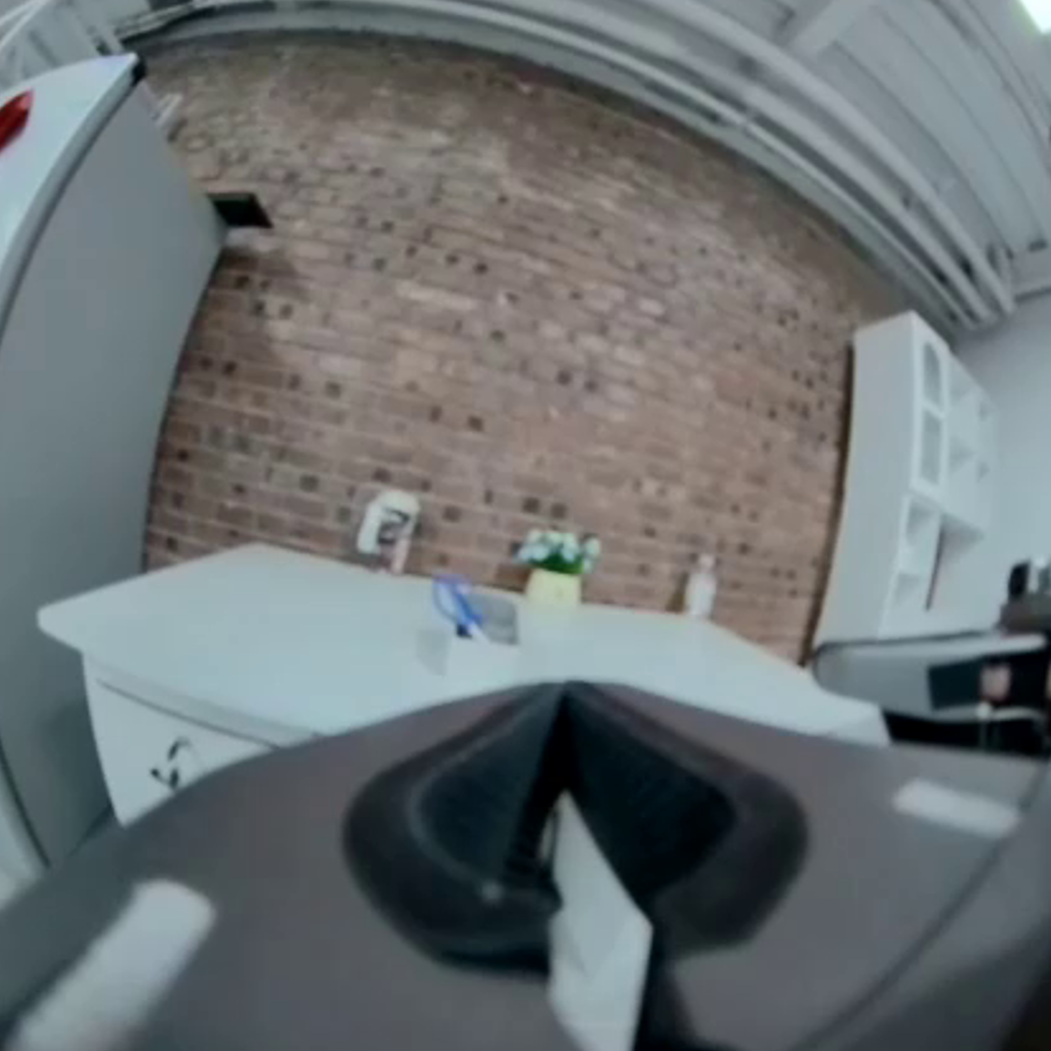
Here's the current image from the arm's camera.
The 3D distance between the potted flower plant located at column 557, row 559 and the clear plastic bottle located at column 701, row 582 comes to 0.432 metres.
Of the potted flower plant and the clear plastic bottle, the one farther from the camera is the clear plastic bottle.
